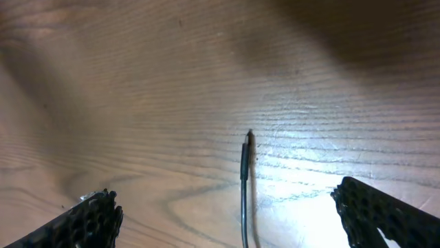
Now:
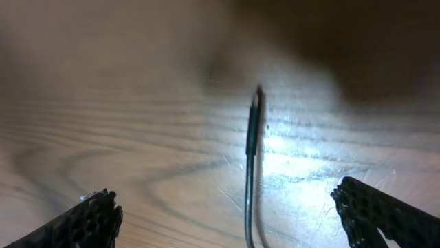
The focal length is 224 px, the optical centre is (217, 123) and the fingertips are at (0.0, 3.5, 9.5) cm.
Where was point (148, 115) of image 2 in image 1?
[170, 148]
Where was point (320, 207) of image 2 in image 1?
[300, 221]
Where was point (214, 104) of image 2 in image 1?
[218, 141]
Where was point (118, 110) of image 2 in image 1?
[147, 144]
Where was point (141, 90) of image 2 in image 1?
[165, 129]
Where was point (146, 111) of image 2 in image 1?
[168, 145]
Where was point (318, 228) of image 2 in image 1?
[302, 240]
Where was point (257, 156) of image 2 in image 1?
[250, 181]
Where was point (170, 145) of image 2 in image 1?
[185, 171]
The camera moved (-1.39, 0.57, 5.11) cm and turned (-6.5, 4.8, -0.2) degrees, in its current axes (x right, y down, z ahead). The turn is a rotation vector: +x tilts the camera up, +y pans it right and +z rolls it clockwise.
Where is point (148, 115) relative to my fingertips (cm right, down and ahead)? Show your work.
In image 1: (170, 148)
Lens distortion: small
Without the rotation = (170, 148) rotated by (6.5, -4.8, 0.2) degrees = (150, 123)
Disparity in y = 123 − 115 = 8 px, too small to triangulate
Estimated depth ≈ 16.8 cm
Right of the camera = (x − centre x) × depth / focal length = (148 − 217) × 16.8 / 224 = -5.2 cm
Down from the camera = (y − centre y) × depth / focal length = (115 − 123) × 16.8 / 224 = -0.6 cm
From the fingertips = (right, down, depth) − fingertips = (-5.2, -0.6, 16.8) − (0.0, 3.5, 9.5) = (-5.2, -4.1, 7.3) cm
Is that point where the fingertips would close? no
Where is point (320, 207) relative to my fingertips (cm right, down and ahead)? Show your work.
In image 1: (300, 221)
Lens distortion: small
Without the rotation = (300, 221) rotated by (6.5, -4.8, 0.2) degrees = (276, 190)
Disparity in x = 276 − 320 = -44 px
Pixels from centre = 276 − 217 = 59 px
Depth = (focal length × move right − pixels from centre × move ahead) / disparity = (224 × (-1.39) − 59 × 5.11) / (-44) = (-311.36 − 301.49) / (-44) = -612.85 / (-44) = 13.9 cm
Right of the camera = (x − centre x) × depth / focal length = (320 − 217) × 13.9 / 224 = 6.4 cm
Down from the camera = (y − centre y) × depth / focal length = (207 − 123) × 13.9 / 224 = 5.2 cm
From the fingertips = (right, down, depth) − fingertips = (6.4, 5.2, 13.9) − (0.0, 3.5, 9.5) = (6.4, 1.7, 4.4) cm
Is that point where the fingertips would close? no
